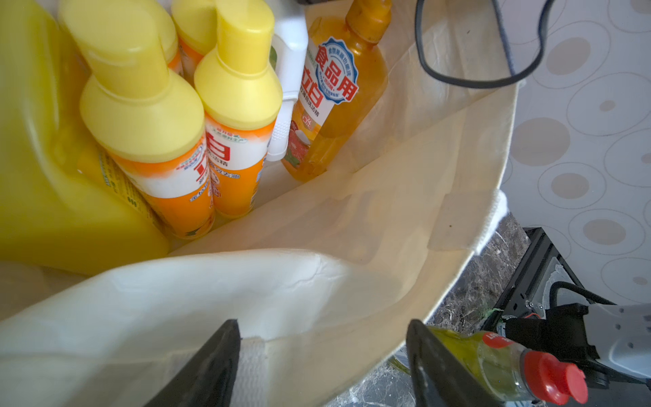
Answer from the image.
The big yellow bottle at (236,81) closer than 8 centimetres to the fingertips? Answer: no
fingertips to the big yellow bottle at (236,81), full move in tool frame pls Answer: 4.8 centimetres to the left, 8.7 centimetres up, 7.9 centimetres forward
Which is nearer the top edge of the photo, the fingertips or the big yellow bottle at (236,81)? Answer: the big yellow bottle at (236,81)
